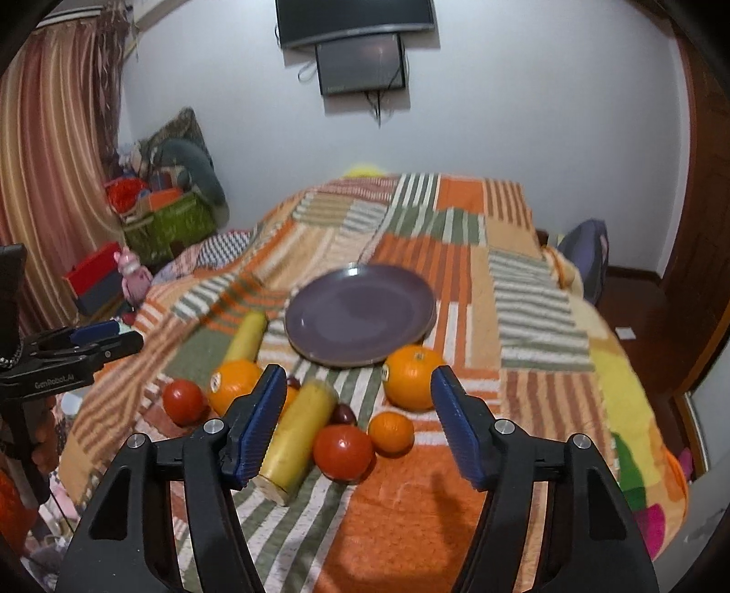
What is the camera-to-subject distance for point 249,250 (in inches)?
24.88

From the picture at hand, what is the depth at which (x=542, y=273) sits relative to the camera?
1.388ft

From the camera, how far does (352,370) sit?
0.289m

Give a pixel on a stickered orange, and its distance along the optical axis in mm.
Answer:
(411, 377), 231 mm

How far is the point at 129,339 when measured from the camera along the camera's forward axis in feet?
0.556

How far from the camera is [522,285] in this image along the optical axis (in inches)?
14.59

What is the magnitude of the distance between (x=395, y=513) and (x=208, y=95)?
189.6cm

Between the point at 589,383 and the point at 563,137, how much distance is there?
1.411 metres

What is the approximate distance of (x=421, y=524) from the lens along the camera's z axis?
15.1cm

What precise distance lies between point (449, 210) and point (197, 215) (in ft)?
4.862

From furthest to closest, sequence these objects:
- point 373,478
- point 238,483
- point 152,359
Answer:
point 152,359, point 373,478, point 238,483

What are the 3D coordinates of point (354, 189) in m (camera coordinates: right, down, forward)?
(-0.005, -0.274, 0.642)

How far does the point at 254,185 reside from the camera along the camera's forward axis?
57.76 inches

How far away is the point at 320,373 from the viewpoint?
29.5cm

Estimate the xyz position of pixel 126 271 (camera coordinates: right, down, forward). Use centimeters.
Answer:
(-81.9, -11.3, 75.3)

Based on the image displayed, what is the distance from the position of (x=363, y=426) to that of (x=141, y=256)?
1.726m

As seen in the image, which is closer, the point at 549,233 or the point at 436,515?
the point at 436,515

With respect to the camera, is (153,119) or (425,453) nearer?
(425,453)
